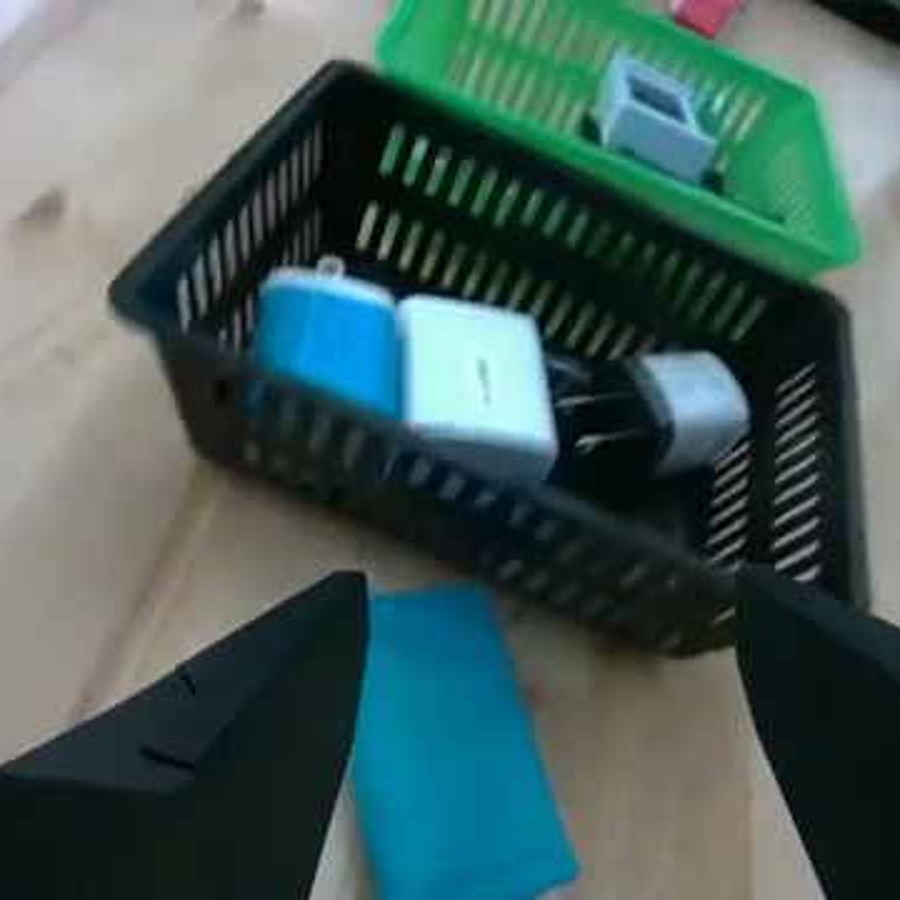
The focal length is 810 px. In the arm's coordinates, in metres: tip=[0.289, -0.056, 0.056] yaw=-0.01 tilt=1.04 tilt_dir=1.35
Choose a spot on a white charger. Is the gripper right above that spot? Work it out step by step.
White charger: at (478, 408)
Where the gripper would land: (431, 735)
Gap right in the picture: about 0.004 m
Gap up in the picture: about 0.071 m
Picture right, in the arm's axes = (cos(yaw), sin(yaw)) = (cos(-0.01), sin(-0.01)) = (1.000, -0.010)
Picture up, in the arm's axes = (-sin(yaw), cos(yaw)) = (0.010, 1.000)
Move = gap right * picture right + gap up * picture up = 0.004 * (1.000, -0.010) + 0.071 * (0.010, 1.000) = (0.005, 0.071) m
Target = tip + move = (0.289, -0.056) + (0.005, 0.071) = (0.294, 0.015) m
Length of the move = sqrt(0.005^2 + 0.071^2) = 0.071 m
Lined up (within 0.02 m)? 0.071 >= 0.02, so no
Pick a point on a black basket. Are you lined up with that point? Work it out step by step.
Black basket: at (371, 178)
Where the gripper would land: (431, 735)
Gap right in the picture: about -0.027 m
Gap up in the picture: about 0.147 m
Picture right, in the arm's axes = (cos(yaw), sin(yaw)) = (cos(-0.01), sin(-0.01)) = (1.000, -0.010)
Picture up, in the arm's axes = (-sin(yaw), cos(yaw)) = (0.010, 1.000)
Move = gap right * picture right + gap up * picture up = -0.027 * (1.000, -0.010) + 0.147 * (0.010, 1.000) = (-0.026, 0.147) m
Target = tip + move = (0.289, -0.056) + (-0.026, 0.147) = (0.263, 0.091) m
Length of the move = sqrt((-0.026)^2 + 0.147^2) = 0.149 m
Lined up (within 0.02 m)? 0.149 >= 0.02, so no
